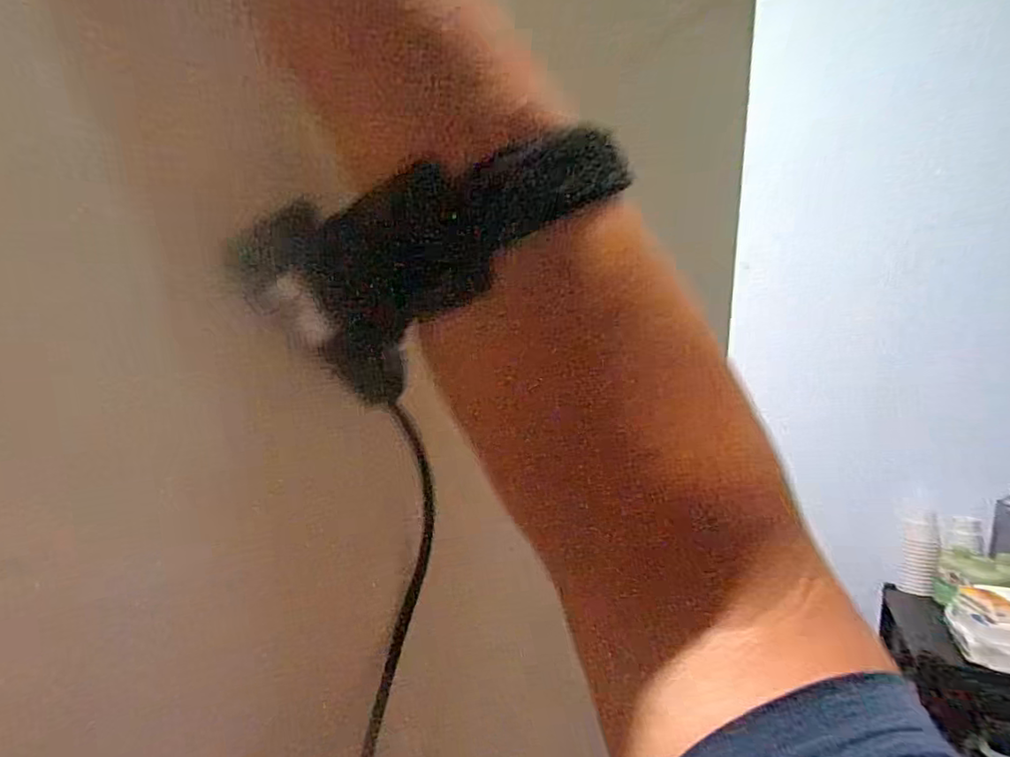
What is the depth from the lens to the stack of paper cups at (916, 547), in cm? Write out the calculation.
Edges: (922, 508), (918, 595)
Real size across the view ≈ 17.4 cm
Apparent size = √((922 - 918)² + (595 - 508)²) = 87 px
Focal length ≈ 580 px
Depth = focal length × real size / apparent size = 580 × 17.4 / 87 = 116.0 cm
